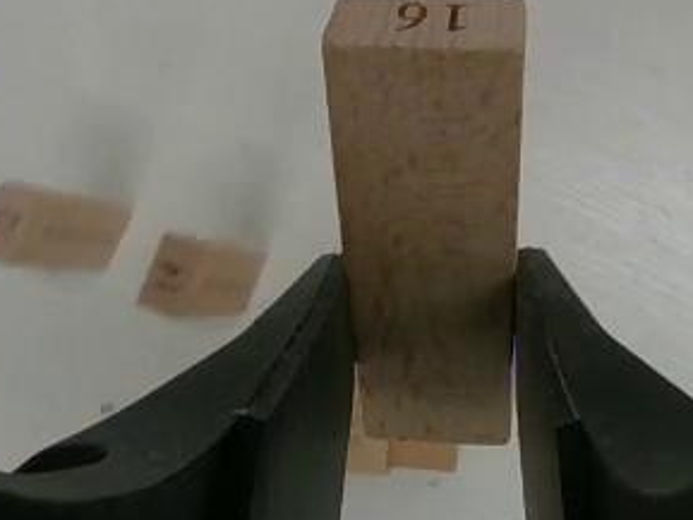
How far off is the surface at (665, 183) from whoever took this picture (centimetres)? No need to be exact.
Roughly 35 cm from the viewpoint.
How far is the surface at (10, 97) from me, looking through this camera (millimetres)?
The camera is 402 mm from the surface at (10, 97).
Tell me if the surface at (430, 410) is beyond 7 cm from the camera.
yep
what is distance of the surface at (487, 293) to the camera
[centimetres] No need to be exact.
Close to 14 cm.
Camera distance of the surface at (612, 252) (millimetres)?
It's roughly 355 mm from the lens.
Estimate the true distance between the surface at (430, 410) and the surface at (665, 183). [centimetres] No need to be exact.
That's roughly 23 cm.
